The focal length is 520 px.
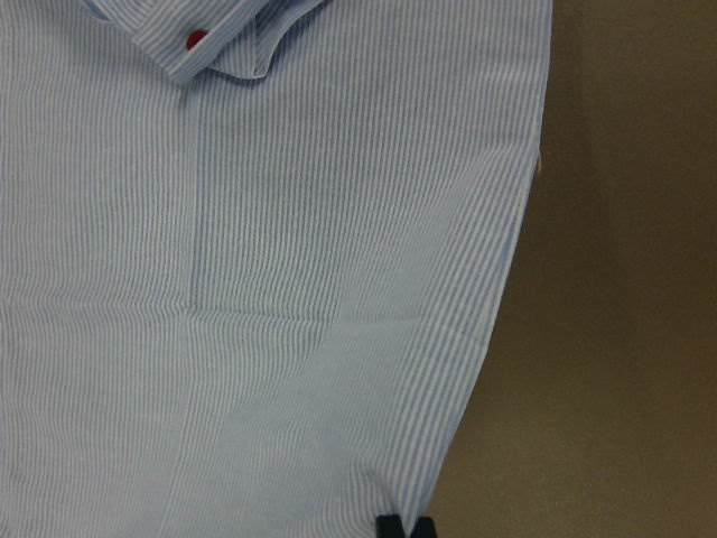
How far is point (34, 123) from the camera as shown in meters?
0.26

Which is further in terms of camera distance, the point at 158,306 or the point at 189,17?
the point at 158,306

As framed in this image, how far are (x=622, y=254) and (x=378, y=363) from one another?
0.12 metres

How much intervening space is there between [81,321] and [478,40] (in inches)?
9.11

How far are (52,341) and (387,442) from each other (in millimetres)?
200

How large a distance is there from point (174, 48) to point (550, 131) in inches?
6.74

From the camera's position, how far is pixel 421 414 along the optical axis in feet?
0.50

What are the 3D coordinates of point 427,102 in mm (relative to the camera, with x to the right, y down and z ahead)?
(30, -72, 228)

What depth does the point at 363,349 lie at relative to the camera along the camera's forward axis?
7.56 inches

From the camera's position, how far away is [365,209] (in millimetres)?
237

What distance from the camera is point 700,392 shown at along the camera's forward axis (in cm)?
22.5

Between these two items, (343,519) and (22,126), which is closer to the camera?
(343,519)

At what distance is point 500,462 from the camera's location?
0.24m

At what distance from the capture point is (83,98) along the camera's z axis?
0.821ft

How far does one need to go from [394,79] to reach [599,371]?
15.8cm

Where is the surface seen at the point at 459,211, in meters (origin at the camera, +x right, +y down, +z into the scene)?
(0.036, -0.020, 0.188)

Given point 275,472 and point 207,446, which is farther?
point 207,446

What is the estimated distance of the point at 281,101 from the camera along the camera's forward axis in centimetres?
23.7

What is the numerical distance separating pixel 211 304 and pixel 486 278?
0.14 m

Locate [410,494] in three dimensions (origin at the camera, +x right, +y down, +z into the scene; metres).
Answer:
(0.014, 0.064, 0.145)

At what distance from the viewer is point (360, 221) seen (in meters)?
0.24

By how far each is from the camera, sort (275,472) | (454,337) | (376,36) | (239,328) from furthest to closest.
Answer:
(239,328) → (376,36) → (275,472) → (454,337)

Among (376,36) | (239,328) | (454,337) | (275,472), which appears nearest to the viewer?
(454,337)
